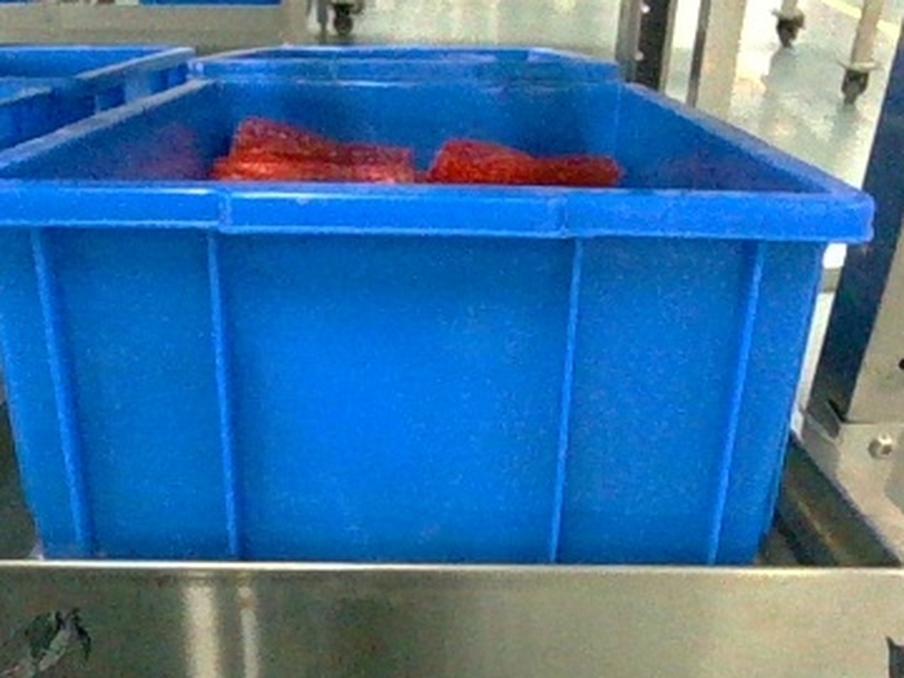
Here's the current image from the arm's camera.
1. What is the projected distance from the fingertips to the blue bin located at (257, 370) along the approach direction?
0.271 m.
2. Is the blue bin located at (257, 370) rightward of where the gripper currently is?
No.
